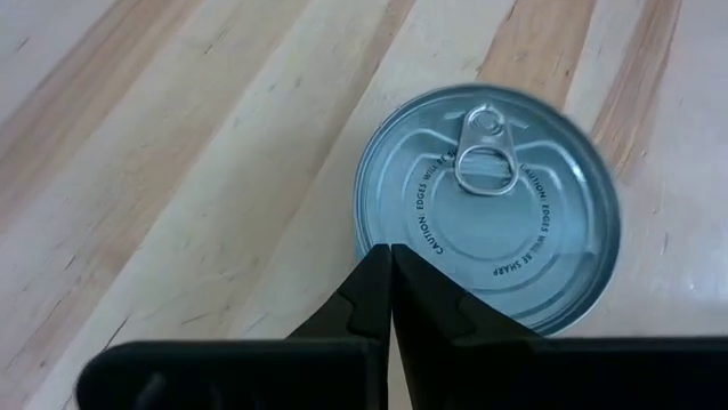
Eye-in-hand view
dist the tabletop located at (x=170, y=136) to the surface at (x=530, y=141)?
0.130 metres

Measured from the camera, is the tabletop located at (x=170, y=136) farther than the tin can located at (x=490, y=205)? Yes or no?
yes

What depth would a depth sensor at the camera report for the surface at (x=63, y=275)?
0.124 metres

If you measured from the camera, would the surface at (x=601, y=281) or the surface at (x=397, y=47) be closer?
the surface at (x=601, y=281)

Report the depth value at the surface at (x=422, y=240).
0.112 metres

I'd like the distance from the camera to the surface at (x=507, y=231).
0.113 metres

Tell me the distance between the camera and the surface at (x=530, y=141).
0.119 metres

